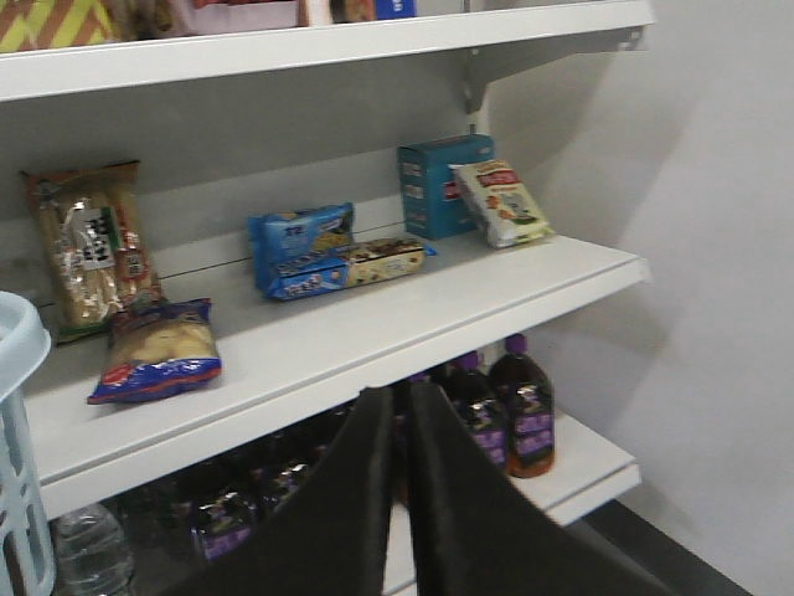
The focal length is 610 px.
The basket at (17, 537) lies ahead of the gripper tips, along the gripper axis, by 0.129 m.
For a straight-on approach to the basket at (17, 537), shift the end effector 0.180 m left and 0.148 m down.
